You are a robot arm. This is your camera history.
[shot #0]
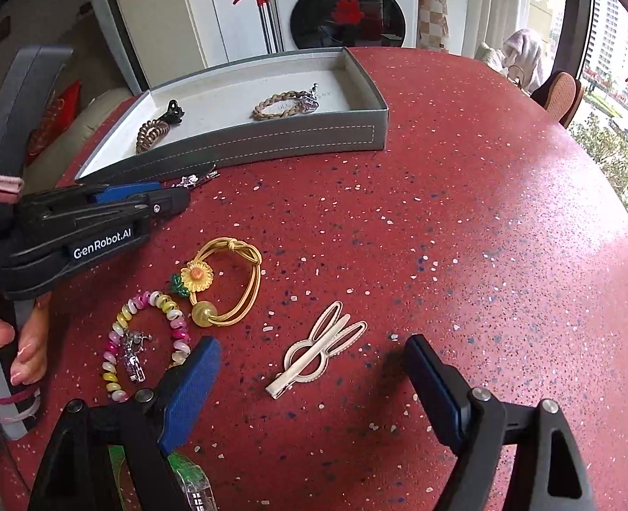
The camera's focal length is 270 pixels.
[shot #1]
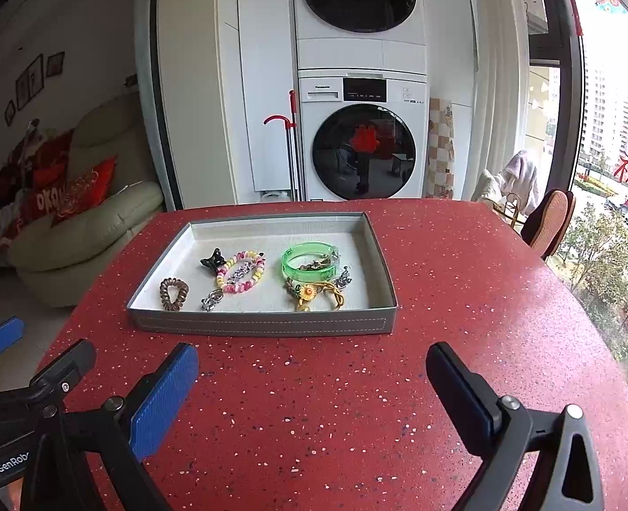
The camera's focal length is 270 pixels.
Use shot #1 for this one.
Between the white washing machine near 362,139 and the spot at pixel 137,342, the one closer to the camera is the spot at pixel 137,342.
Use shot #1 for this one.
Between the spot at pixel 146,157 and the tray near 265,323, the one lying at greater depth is the spot at pixel 146,157.
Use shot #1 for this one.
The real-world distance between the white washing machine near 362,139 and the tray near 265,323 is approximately 113.3 centimeters.
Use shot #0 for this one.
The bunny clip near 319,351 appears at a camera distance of 12.0 centimeters.
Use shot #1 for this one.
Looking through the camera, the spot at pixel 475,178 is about 107.0 centimeters away.
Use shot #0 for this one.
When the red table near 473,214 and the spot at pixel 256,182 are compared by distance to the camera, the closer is the red table near 473,214.
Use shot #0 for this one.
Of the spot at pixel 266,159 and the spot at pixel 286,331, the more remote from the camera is the spot at pixel 266,159.
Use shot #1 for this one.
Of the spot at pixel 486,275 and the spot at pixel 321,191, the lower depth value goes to the spot at pixel 486,275.
